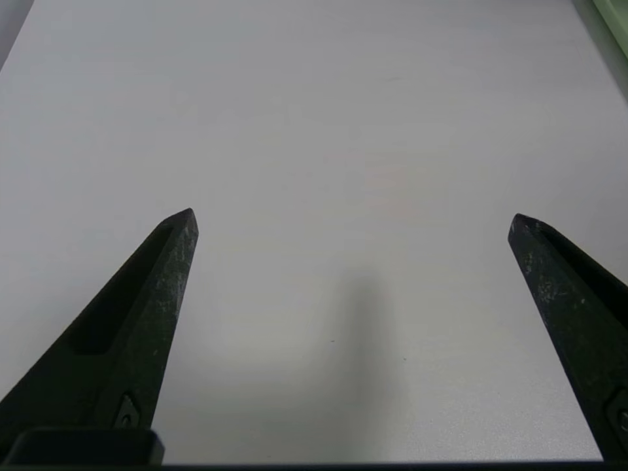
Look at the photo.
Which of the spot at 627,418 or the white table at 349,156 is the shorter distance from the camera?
spot at 627,418

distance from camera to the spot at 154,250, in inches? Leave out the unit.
4.0

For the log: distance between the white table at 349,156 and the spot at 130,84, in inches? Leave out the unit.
6.5

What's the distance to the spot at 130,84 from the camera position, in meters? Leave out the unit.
0.291

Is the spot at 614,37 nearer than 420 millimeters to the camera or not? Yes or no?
Yes

